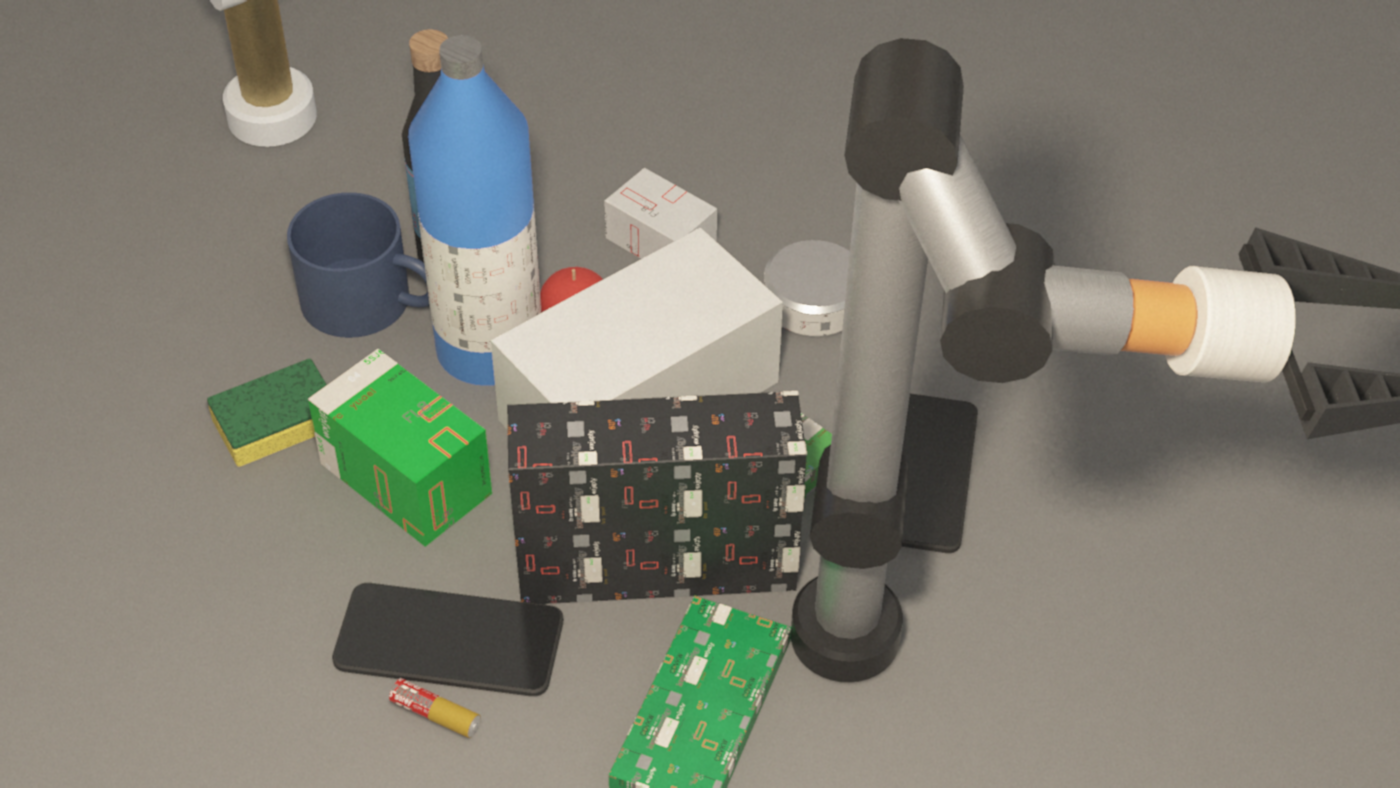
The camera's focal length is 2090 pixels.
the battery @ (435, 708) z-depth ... 1.46 metres
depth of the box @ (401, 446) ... 1.54 metres
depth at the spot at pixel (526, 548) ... 1.49 metres
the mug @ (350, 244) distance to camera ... 1.76 metres
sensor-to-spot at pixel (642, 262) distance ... 1.64 metres
